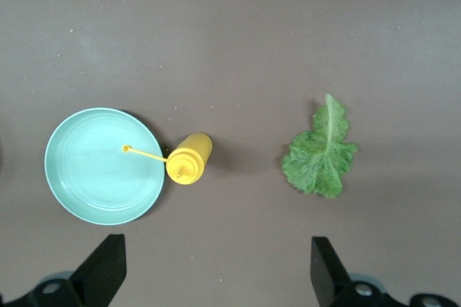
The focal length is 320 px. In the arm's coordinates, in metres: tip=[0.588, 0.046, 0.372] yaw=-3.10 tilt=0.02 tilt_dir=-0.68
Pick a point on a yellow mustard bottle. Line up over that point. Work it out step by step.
Yellow mustard bottle: at (188, 158)
Where the gripper would land: (237, 141)
Gap right in the image ≈ -0.057 m
Gap up in the image ≈ 0.000 m
Image right, in the arm's axes = (cos(yaw), sin(yaw)) = (cos(-3.10), sin(-3.10)) = (-0.999, -0.042)
Image up, in the arm's axes = (-sin(yaw), cos(yaw)) = (0.042, -0.999)
Move = gap right × image right + gap up × image up = -0.057 × (-0.999, -0.042) + 0.000 × (0.042, -0.999) = (0.057, 0.002) m
Target = tip + move = (0.588, 0.046) + (0.057, 0.002) = (0.645, 0.048) m
Length of the move = √(0.057² + 0.002²) = 0.057 m
Lined up before the move (within 0.02 m)? 0.057 ≥ 0.02, so no
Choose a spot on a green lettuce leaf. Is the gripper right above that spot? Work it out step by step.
Green lettuce leaf: at (322, 155)
Where the gripper would land: (237, 141)
Gap right in the image ≈ 0.138 m
Gap up in the image ≈ -0.022 m
Image right, in the arm's axes = (cos(yaw), sin(yaw)) = (cos(-3.10), sin(-3.10)) = (-0.999, -0.042)
Image up, in the arm's axes = (-sin(yaw), cos(yaw)) = (0.042, -0.999)
Move = gap right × image right + gap up × image up = 0.138 × (-0.999, -0.042) + (-0.022) × (0.042, -0.999) = (-0.139, 0.016) m
Target = tip + move = (0.588, 0.046) + (-0.139, 0.016) = (0.449, 0.062) m
Length of the move = √((-0.139)² + 0.016²) = 0.140 m
Lined up (within 0.02 m)? 0.140 ≥ 0.02, so no
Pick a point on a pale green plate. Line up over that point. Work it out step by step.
Pale green plate: at (101, 167)
Where the gripper would land: (237, 141)
Gap right in the image ≈ -0.233 m
Gap up in the image ≈ -0.041 m
Image right, in the arm's axes = (cos(yaw), sin(yaw)) = (cos(-3.10), sin(-3.10)) = (-0.999, -0.042)
Image up, in the arm's axes = (-sin(yaw), cos(yaw)) = (0.042, -0.999)
Move = gap right × image right + gap up × image up = -0.233 × (-0.999, -0.042) + (-0.041) × (0.042, -0.999) = (0.231, 0.051) m
Target = tip + move = (0.588, 0.046) + (0.231, 0.051) = (0.819, 0.097) m
Length of the move = √(0.231² + 0.051²) = 0.237 m
Lined up before the move (within 0.02 m)? 0.237 ≥ 0.02, so no
